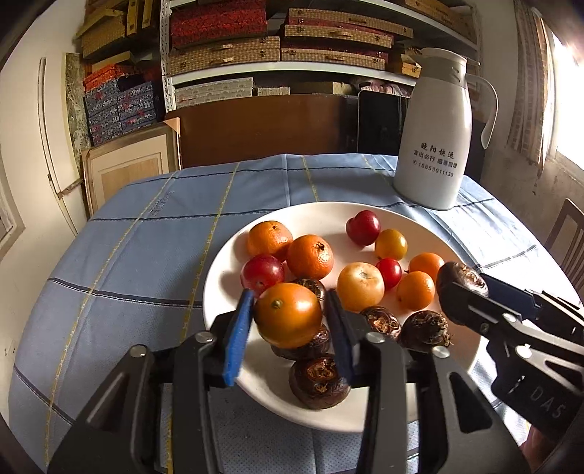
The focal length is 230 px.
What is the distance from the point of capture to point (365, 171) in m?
0.46

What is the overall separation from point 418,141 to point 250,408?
1.385 ft

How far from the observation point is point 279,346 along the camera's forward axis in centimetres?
10.7

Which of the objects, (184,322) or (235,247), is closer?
(184,322)

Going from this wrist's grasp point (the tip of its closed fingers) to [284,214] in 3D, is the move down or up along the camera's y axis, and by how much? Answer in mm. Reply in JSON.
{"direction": "up", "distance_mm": 65}

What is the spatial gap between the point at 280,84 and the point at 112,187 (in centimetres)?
103.8

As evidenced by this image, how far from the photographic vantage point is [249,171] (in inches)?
18.05

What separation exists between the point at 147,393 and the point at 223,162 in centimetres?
110.4

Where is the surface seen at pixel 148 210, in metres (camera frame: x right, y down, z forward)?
(-0.256, -0.054, 0.351)

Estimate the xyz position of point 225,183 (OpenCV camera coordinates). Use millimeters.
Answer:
(-124, -110, 418)

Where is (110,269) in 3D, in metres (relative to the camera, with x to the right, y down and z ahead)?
(-0.240, 0.040, 0.232)

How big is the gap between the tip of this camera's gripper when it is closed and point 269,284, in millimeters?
52

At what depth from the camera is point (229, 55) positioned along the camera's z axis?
736 mm

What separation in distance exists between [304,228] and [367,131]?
0.93 meters

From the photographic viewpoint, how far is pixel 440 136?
0.913ft

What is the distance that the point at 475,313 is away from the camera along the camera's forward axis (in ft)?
0.26

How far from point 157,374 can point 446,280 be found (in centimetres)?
16.0

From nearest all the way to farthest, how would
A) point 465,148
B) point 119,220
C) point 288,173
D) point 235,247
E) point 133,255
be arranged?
1. point 235,247
2. point 133,255
3. point 465,148
4. point 119,220
5. point 288,173

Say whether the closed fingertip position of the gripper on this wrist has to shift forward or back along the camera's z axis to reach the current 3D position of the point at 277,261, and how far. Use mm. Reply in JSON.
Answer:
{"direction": "forward", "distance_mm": 58}

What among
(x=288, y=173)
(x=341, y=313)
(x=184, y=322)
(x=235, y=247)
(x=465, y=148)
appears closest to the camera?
(x=341, y=313)

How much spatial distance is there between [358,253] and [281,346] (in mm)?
168

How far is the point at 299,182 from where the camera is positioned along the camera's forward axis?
420 mm

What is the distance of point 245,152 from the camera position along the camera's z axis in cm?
102.1

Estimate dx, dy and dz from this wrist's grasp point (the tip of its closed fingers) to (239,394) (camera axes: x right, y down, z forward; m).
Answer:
(-0.036, 0.081, 0.006)

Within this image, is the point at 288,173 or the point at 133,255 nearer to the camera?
the point at 133,255

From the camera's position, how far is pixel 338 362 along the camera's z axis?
8.1cm

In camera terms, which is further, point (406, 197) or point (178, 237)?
point (406, 197)
